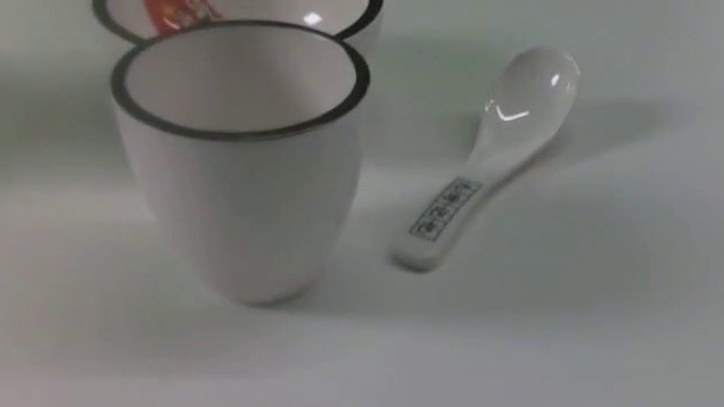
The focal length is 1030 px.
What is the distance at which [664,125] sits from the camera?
0.454m

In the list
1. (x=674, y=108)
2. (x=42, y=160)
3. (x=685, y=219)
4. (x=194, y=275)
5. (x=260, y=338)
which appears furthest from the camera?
(x=674, y=108)

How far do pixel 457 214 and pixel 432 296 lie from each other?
41 millimetres

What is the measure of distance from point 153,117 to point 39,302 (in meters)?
0.096

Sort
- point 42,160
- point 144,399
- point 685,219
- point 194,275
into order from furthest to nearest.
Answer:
point 42,160, point 685,219, point 194,275, point 144,399

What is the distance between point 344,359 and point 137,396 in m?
0.063

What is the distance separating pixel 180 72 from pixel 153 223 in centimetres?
7.1

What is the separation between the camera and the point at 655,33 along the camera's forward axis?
531 millimetres

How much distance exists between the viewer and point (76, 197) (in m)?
0.410

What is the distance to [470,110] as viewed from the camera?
464 millimetres

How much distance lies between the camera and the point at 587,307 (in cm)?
35.1

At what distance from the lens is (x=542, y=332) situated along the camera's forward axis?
341mm

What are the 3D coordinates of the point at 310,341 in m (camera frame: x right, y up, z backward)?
(-0.017, -0.045, -0.340)

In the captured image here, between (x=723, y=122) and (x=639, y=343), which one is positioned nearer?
(x=639, y=343)

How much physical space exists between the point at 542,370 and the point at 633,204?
106mm

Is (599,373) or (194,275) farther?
(194,275)

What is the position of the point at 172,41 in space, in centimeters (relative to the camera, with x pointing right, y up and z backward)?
(-6.0, 5.2, -34.6)

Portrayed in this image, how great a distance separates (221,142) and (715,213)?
0.210 m

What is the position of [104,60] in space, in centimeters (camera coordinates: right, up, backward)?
(-11.8, 6.6, -50.2)

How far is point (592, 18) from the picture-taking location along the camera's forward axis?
0.546m

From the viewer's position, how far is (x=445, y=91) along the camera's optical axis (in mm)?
479

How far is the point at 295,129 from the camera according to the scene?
29.9 centimetres

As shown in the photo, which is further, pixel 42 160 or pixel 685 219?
pixel 42 160
